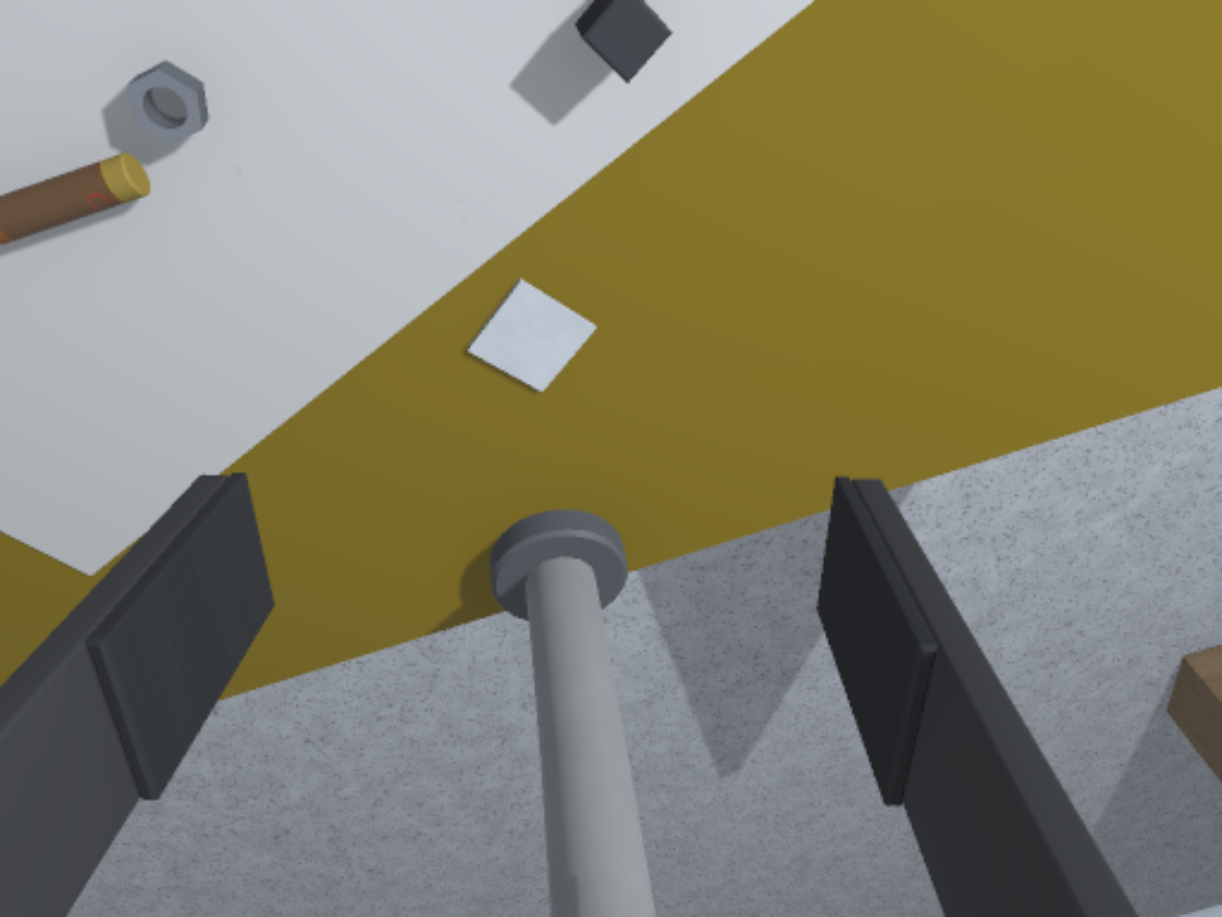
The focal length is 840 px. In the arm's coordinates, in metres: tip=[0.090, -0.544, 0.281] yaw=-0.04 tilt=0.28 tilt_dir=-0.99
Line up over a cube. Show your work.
Cube: at (624, 34)
Going straight down, the gripper lands at: (473, 22)
Error right in the image ≈ 0.059 m
Error up in the image ≈ -0.001 m
Image right, in the arm's axes = (cos(yaw), sin(yaw)) = (cos(-0.04), sin(-0.04)) = (0.999, -0.040)
Image up, in the arm's axes = (-sin(yaw), cos(yaw)) = (0.040, 0.999)
Move = error right × image right + error up × image up = 0.059 × (0.999, -0.040) + (-0.001) × (0.040, 0.999) = (0.059, -0.003) m
Target = tip + move = (0.090, -0.544) + (0.059, -0.003) = (0.149, -0.547) m
Distance to move = √(0.059² + (-0.003)²) = 0.059 m
Lined up to begin with (within 0.02 m)? 0.059 ≥ 0.02, so no
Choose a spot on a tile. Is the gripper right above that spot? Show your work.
Tile: at (531, 335)
Going straight down, the gripper lands at: (473, 22)
Error right in the image ≈ 0.015 m
Error up in the image ≈ -0.151 m
Image right, in the arm's axes = (cos(yaw), sin(yaw)) = (cos(-0.04), sin(-0.04)) = (0.999, -0.040)
Image up, in the arm's axes = (-sin(yaw), cos(yaw)) = (0.040, 0.999)
Move = error right × image right + error up × image up = 0.015 × (0.999, -0.040) + (-0.151) × (0.040, 0.999) = (0.009, -0.151) m
Target = tip + move = (0.090, -0.544) + (0.009, -0.151) = (0.099, -0.695) m
Distance to move = √(0.009² + (-0.151)²) = 0.151 m
Lined up (within 0.02 m)? 0.151 ≥ 0.02, so no
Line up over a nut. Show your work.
Nut: at (161, 120)
Going straight down, the gripper lands at: (473, 22)
Error right in the image ≈ -0.131 m
Error up in the image ≈ -0.030 m
Image right, in the arm's axes = (cos(yaw), sin(yaw)) = (cos(-0.04), sin(-0.04)) = (0.999, -0.040)
Image up, in the arm's axes = (-sin(yaw), cos(yaw)) = (0.040, 0.999)
Move = error right × image right + error up × image up = -0.131 × (0.999, -0.040) + (-0.030) × (0.040, 0.999) = (-0.132, -0.025) m
Target = tip + move = (0.090, -0.544) + (-0.132, -0.025) = (-0.042, -0.569) m
Distance to move = √((-0.132)² + (-0.025)²) = 0.134 m
Lined up to begin with (within 0.02 m)? 0.134 ≥ 0.02, so no
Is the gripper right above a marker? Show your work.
Marker: at (72, 197)
Going straight down, the gripper lands at: (473, 22)
Error right in the image ≈ -0.172 m
Error up in the image ≈ -0.056 m
Image right, in the arm's axes = (cos(yaw), sin(yaw)) = (cos(-0.04), sin(-0.04)) = (0.999, -0.040)
Image up, in the arm's axes = (-sin(yaw), cos(yaw)) = (0.040, 0.999)
Move = error right × image right + error up × image up = -0.172 × (0.999, -0.040) + (-0.056) × (0.040, 0.999) = (-0.174, -0.049) m
Target = tip + move = (0.090, -0.544) + (-0.174, -0.049) = (-0.084, -0.593) m
Distance to move = √((-0.174)² + (-0.049)²) = 0.181 m
Lined up (within 0.02 m)? 0.181 ≥ 0.02, so no
